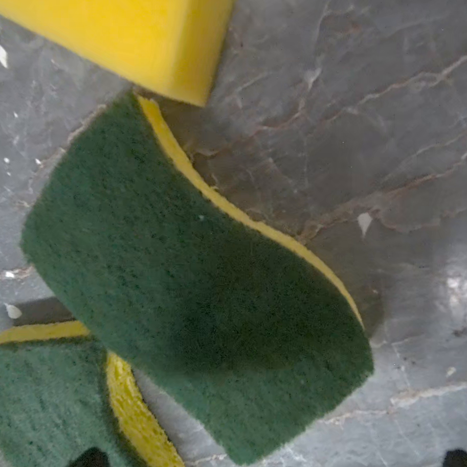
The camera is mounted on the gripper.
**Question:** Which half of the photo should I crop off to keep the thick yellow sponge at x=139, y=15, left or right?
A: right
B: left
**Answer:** A

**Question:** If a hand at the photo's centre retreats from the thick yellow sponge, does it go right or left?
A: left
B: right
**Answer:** B

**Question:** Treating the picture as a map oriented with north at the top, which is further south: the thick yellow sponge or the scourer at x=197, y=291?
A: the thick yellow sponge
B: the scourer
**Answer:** B

